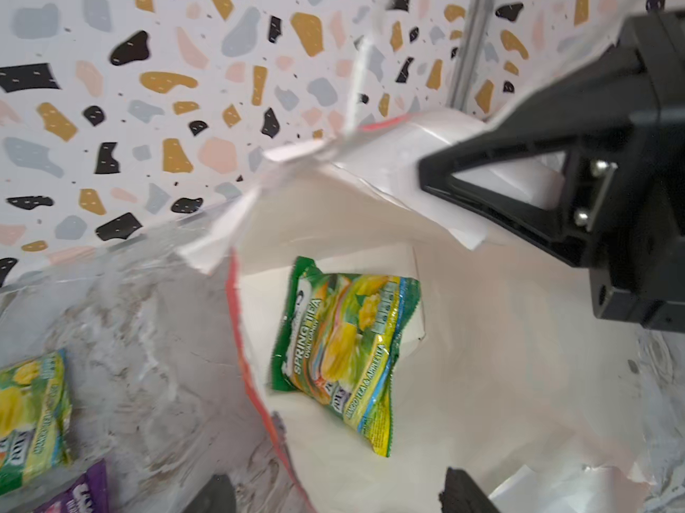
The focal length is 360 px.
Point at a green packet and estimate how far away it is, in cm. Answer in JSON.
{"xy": [348, 314], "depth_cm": 29.7}
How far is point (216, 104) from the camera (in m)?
0.49
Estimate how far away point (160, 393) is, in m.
0.38
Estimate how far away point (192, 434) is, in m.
0.35
